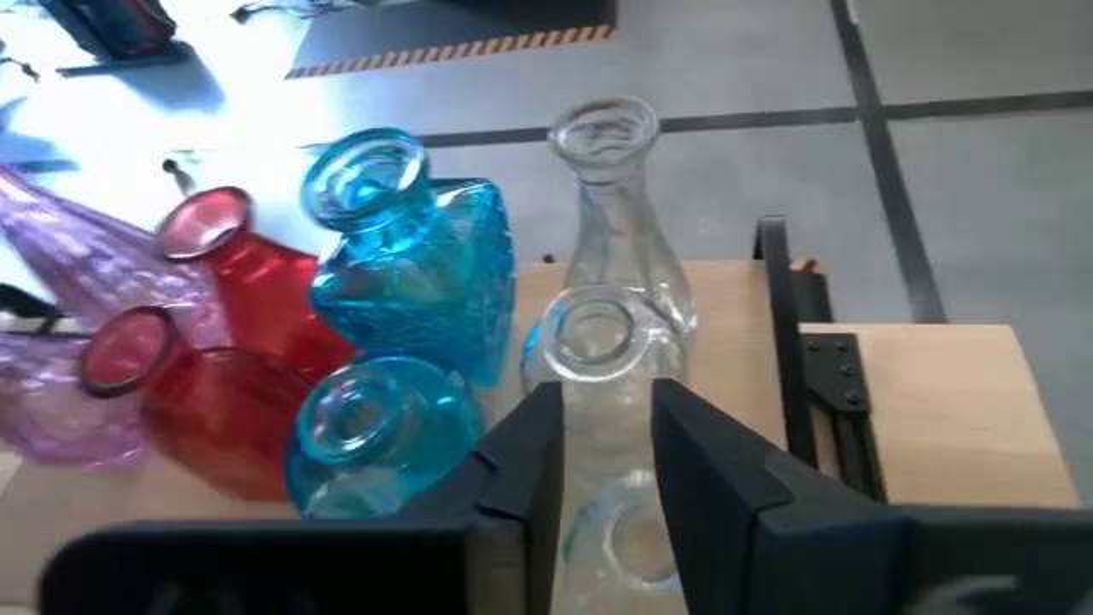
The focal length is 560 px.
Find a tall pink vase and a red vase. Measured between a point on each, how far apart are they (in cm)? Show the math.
Tall pink vase: pixel (89, 253), depth: about 26.7 cm
Red vase: pixel (263, 272), depth: about 24.7 cm
Gap across the image: about 9.7 cm
Depth gap = 26.7 - 24.7 = 2.0 cm
Straight-line distance = sqrt(gap across the image^2 + depth gap^2) = sqrt(9.7^2 + 2.0^2) = 9.9 cm
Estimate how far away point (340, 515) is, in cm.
17.5
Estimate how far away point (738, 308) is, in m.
0.282
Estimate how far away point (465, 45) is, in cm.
231.9
